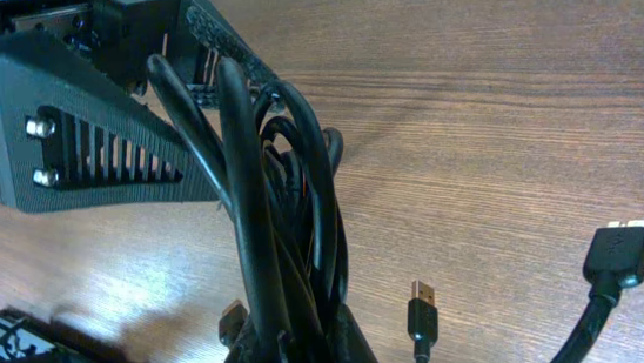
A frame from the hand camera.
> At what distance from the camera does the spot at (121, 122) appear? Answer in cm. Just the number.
12.2
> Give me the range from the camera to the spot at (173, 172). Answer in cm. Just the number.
13.7
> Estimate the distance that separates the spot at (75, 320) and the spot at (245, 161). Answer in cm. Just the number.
55.1
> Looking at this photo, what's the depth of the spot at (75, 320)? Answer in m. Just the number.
0.492
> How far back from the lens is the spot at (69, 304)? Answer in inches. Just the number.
19.7
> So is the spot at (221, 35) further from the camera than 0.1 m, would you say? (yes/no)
Yes.
